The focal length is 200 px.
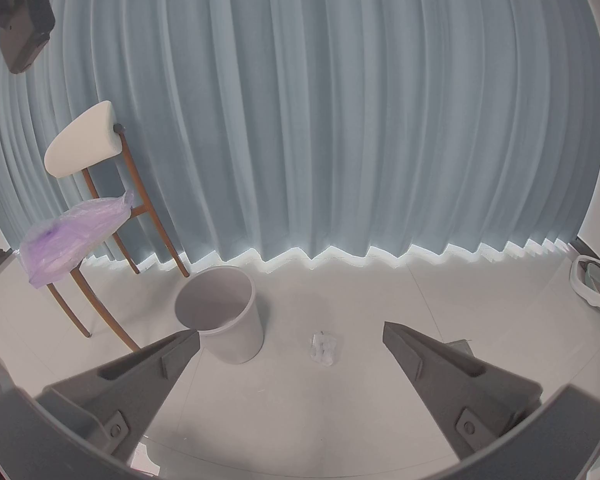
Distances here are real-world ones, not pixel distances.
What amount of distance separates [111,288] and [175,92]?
3.210 feet

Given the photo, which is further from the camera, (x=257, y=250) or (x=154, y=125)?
(x=257, y=250)

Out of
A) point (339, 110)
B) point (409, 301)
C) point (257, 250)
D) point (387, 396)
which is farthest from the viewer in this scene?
point (257, 250)

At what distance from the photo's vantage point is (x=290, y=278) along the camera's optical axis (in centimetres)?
81.5

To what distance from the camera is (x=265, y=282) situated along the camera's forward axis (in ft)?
2.62

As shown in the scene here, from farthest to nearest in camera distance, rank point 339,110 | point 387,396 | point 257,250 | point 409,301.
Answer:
point 257,250 → point 409,301 → point 339,110 → point 387,396

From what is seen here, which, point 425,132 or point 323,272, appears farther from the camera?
point 323,272

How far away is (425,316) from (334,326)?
33.9 centimetres

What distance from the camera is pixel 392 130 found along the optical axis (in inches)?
22.59

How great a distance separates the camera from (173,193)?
0.74 metres

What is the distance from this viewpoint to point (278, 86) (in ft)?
1.74

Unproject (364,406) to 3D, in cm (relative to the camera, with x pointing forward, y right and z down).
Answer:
(42.0, 17.1, 43.4)

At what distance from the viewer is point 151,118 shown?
0.55m

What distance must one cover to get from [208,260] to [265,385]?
65.5 centimetres

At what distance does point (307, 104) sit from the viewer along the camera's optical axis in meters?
0.55

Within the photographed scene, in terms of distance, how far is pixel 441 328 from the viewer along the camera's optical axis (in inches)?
22.91

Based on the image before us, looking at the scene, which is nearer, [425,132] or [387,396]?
[387,396]

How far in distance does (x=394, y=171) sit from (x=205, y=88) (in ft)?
2.34

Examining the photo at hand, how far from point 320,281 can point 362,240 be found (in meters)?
0.25

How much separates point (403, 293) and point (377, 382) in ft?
1.21

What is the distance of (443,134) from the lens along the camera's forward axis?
0.55 meters

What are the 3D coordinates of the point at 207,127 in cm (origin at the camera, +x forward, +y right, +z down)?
(60.6, -32.6, -40.0)

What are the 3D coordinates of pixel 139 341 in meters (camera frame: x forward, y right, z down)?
(0.545, -0.571, 0.369)
